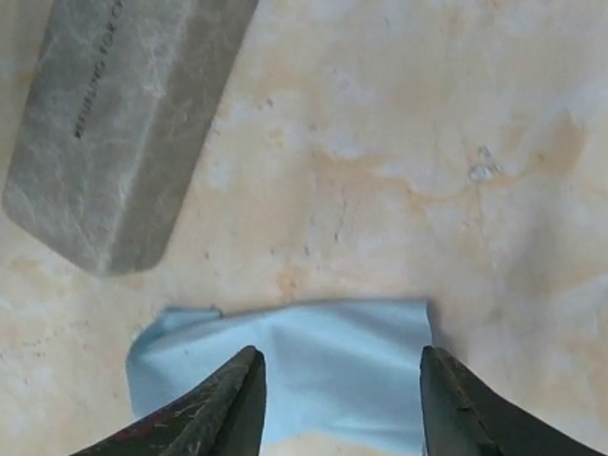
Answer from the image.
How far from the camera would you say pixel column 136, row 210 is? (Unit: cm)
24 cm
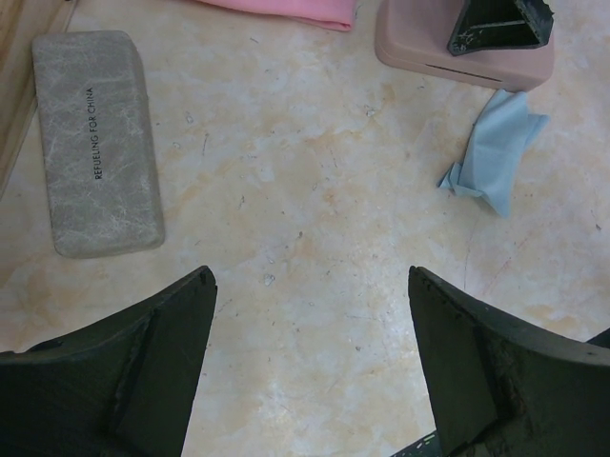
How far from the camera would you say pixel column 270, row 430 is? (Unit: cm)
28 cm
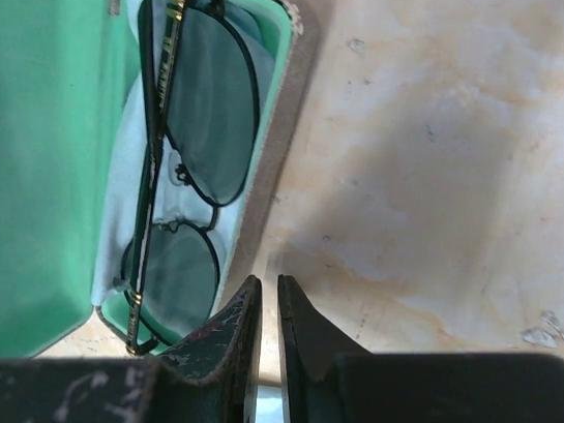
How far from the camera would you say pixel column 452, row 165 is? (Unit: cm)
11 cm
